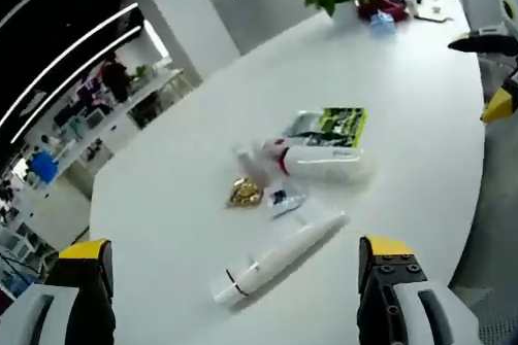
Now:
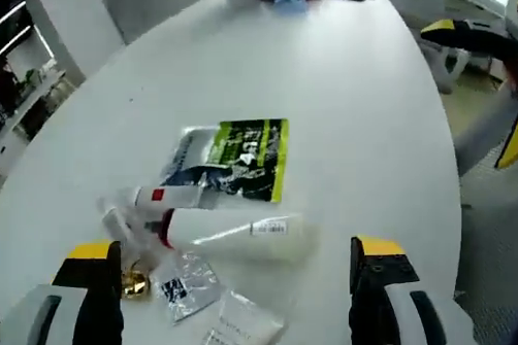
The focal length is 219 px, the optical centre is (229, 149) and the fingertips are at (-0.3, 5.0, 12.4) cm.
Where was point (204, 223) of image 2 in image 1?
[307, 153]
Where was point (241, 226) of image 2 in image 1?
[330, 153]
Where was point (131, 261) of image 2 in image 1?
[252, 179]
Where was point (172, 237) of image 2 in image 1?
[287, 159]
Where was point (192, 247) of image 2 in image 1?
[296, 169]
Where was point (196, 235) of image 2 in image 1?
[301, 159]
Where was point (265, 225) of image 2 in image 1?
[346, 155]
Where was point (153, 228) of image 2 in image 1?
[273, 159]
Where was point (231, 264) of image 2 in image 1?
[320, 184]
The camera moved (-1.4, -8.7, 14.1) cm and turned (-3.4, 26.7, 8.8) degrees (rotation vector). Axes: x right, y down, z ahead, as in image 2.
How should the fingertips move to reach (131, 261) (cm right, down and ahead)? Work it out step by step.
Same point in image 1: (252, 179)
Lens distortion: too large to triangulate
Depth by eye ~ 18.9 cm
Right of the camera ~ -10.2 cm
Down from the camera ~ 11.6 cm
From the fingertips = (right, down, depth) - fingertips = (-10.2, 11.6, 18.9) - (-0.3, 5.0, 12.4) = (-9.9, 6.6, 6.5) cm
Is that point where the fingertips would close? no
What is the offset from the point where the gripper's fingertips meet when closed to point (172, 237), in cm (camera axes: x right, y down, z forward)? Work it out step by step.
Same point in image 1: (287, 159)
Lens distortion: too large to triangulate
Depth by eye ~ 18.4 cm
Right of the camera ~ -5.2 cm
Down from the camera ~ 8.1 cm
From the fingertips = (right, down, depth) - fingertips = (-5.2, 8.1, 18.4) - (-0.3, 5.0, 12.4) = (-4.9, 3.1, 6.0) cm
Is that point where the fingertips would close? no
